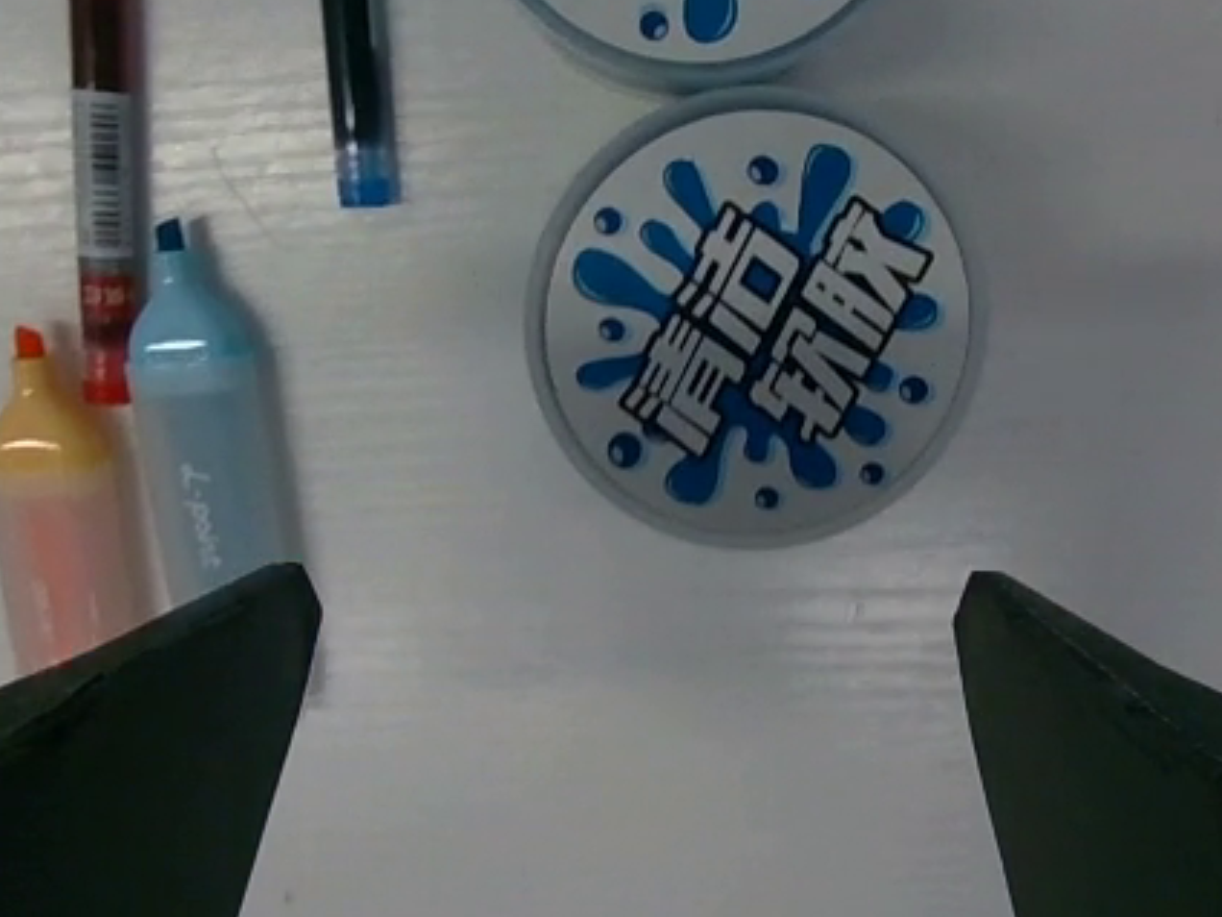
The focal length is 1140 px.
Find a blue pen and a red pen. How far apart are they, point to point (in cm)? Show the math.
Blue pen: at (197, 373), depth ≈ 21.0 cm
Red pen: at (108, 7), depth ≈ 19.7 cm
Gap across the image ≈ 6.5 cm
Depth gap = 21.0 - 19.7 = 1.3 cm
Straight-line distance = √(gap across the image² + depth gap²) = √(6.5² + 1.3²) = 6.6 cm
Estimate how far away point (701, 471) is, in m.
0.16
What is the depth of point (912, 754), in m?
0.25
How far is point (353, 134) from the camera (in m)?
0.20
